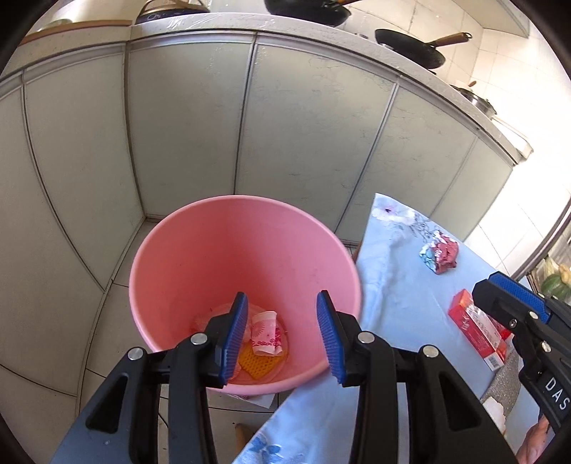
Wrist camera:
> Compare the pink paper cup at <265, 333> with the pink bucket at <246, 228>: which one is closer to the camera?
The pink bucket.
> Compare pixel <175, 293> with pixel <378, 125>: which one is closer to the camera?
Pixel <175, 293>.
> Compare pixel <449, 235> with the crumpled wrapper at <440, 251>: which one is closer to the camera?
The crumpled wrapper at <440, 251>.
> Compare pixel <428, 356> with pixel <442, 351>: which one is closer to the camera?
Pixel <428, 356>.
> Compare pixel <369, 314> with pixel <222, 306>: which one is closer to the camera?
Pixel <369, 314>.
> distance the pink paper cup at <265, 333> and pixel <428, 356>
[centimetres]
32.3 centimetres.
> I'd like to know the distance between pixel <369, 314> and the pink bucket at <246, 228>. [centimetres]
18.9 centimetres.
